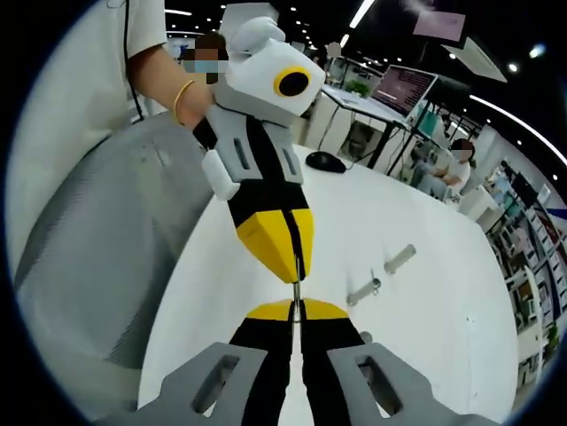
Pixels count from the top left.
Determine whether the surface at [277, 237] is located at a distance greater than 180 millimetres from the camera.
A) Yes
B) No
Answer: B
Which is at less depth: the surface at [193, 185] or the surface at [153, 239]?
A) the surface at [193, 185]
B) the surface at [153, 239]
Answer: B
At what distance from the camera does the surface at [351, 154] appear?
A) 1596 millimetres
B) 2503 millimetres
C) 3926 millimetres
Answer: B
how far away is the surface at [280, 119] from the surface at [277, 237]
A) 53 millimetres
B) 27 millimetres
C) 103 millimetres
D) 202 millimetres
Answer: C
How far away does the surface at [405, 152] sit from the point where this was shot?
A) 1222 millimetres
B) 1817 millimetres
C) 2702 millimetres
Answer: B
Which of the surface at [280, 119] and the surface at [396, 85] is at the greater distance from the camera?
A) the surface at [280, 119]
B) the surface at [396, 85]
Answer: B
